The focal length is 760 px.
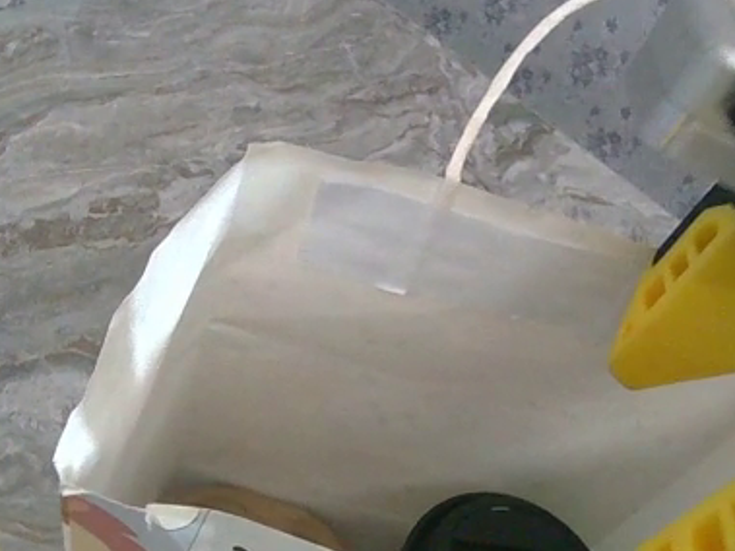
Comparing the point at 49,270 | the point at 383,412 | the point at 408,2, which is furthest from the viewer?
the point at 408,2

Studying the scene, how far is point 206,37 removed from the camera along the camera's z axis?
68.2 cm

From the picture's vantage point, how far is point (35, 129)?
0.563 metres

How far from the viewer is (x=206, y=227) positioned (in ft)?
0.701

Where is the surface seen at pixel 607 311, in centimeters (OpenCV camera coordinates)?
(7.9, 1.2, 25.1)

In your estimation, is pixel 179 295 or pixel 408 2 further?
pixel 408 2

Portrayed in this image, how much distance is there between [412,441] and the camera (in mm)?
322

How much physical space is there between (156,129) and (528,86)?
418 millimetres

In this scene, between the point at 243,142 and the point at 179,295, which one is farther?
the point at 243,142

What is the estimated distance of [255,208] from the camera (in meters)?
0.226

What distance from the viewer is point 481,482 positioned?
13.20 inches

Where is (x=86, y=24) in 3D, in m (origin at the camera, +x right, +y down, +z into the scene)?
(-0.242, -0.216, 0.651)

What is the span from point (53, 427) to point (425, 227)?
29.6 centimetres

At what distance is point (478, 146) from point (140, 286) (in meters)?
0.539

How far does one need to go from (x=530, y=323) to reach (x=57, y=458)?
159 millimetres

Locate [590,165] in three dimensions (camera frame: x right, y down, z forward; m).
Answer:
(0.208, -0.102, 0.712)

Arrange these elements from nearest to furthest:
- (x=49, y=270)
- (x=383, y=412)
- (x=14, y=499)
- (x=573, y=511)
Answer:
(x=383, y=412) → (x=573, y=511) → (x=14, y=499) → (x=49, y=270)

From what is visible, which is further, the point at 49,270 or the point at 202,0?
the point at 202,0

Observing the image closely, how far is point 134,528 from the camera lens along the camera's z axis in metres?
0.155

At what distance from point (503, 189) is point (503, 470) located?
37.3 centimetres

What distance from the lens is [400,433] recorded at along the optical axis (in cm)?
31.9

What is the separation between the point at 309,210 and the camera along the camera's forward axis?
0.748 feet

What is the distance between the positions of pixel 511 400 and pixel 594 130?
0.571 metres
